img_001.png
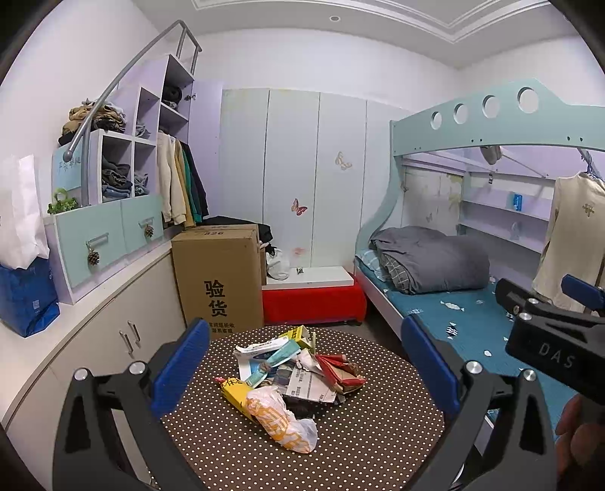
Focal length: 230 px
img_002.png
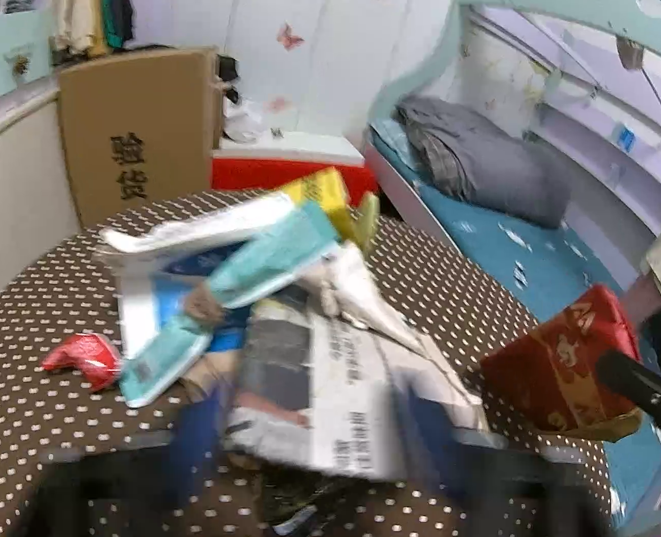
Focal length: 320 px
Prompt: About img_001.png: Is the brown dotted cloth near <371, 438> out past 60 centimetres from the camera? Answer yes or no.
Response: No

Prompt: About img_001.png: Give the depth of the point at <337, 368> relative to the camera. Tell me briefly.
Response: Somewhere near 36.3 centimetres.

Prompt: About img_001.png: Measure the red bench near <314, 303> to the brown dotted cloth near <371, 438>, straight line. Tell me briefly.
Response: Best guess: 135.8 centimetres.

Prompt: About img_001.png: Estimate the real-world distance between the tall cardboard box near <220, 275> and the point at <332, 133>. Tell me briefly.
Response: 134.7 centimetres

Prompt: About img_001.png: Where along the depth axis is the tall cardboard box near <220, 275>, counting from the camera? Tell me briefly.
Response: Around 113.0 centimetres.

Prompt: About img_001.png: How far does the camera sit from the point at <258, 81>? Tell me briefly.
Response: Roughly 146.0 centimetres from the viewpoint.

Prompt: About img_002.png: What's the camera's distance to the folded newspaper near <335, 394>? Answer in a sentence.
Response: It's roughly 11.5 centimetres from the lens.

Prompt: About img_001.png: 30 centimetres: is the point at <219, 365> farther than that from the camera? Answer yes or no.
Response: Yes

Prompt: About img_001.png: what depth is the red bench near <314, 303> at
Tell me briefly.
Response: About 164.2 centimetres from the camera.

